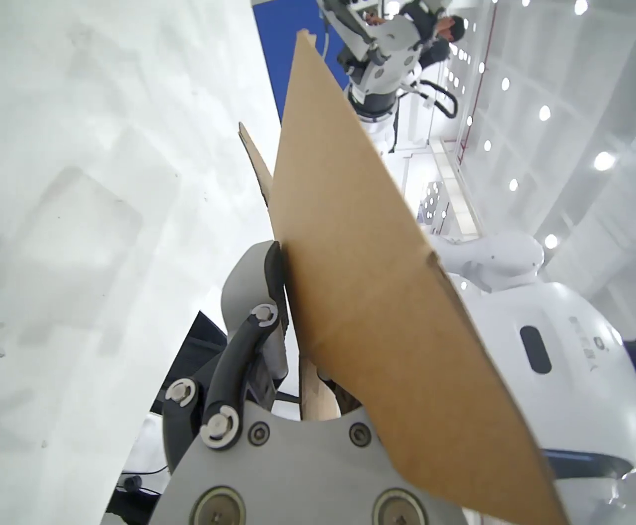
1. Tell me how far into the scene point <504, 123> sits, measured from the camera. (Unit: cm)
~509.9 cm
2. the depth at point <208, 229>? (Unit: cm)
~33.4 cm
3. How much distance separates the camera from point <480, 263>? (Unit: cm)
~50.7 cm
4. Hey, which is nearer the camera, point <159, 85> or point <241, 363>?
Point <241, 363>
